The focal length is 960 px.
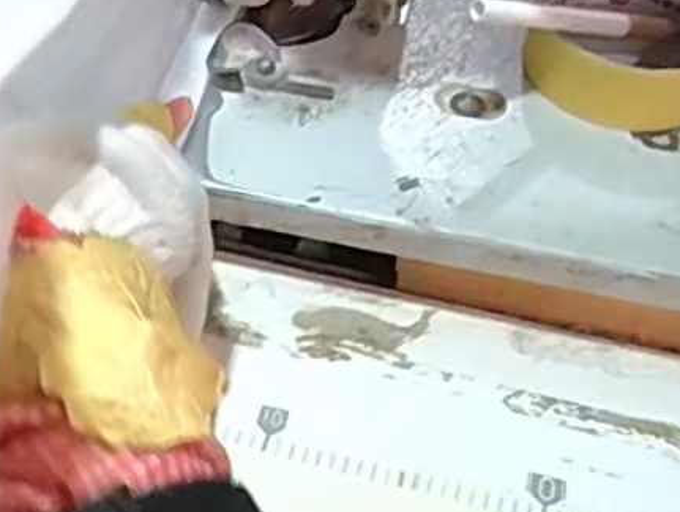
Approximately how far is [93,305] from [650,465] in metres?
0.23

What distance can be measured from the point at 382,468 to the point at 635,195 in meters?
0.14

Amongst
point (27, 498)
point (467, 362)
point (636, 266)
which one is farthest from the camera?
point (467, 362)

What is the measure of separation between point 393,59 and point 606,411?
0.536ft

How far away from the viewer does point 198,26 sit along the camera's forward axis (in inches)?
16.26

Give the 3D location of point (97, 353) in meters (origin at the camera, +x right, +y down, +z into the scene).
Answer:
(-0.053, 0.021, 0.208)

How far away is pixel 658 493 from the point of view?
35.2 centimetres

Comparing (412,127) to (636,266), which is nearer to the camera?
(636,266)

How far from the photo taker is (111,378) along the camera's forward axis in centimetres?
20.6

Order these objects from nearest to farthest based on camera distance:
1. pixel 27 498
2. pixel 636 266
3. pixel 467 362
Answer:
pixel 27 498, pixel 636 266, pixel 467 362

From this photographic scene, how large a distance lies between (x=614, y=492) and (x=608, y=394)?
3.9cm

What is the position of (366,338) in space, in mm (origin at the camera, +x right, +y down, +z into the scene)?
(10, 33, 383)

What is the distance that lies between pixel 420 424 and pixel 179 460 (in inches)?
6.44

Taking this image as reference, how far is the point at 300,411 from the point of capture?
36.2 cm

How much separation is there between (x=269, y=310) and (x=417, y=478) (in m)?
0.09

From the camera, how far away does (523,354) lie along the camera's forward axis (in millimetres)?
383

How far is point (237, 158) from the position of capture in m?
0.37

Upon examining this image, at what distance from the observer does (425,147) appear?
376 millimetres

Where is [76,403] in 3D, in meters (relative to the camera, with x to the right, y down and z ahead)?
(-0.056, 0.031, 0.201)

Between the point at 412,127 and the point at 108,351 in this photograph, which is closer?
the point at 108,351

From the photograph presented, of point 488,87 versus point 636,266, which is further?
point 488,87

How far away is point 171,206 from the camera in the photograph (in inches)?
10.89

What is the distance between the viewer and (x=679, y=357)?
1.268 feet
